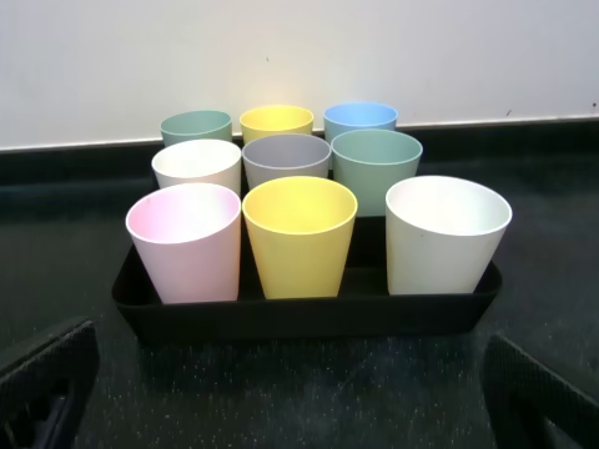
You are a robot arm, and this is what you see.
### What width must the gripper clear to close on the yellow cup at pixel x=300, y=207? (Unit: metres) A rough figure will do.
Something like 0.07 metres.

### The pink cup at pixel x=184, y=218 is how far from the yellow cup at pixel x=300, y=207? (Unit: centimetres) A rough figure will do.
Looks like 9 centimetres.

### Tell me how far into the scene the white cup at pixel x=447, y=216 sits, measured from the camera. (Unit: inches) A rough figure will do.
Its depth is about 12 inches.

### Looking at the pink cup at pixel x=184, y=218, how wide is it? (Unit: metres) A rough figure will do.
Looks like 0.07 metres.

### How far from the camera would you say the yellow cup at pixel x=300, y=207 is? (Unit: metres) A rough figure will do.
The camera is 0.32 metres from the yellow cup at pixel x=300, y=207.

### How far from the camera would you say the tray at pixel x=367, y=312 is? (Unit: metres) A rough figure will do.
Maybe 0.28 metres.

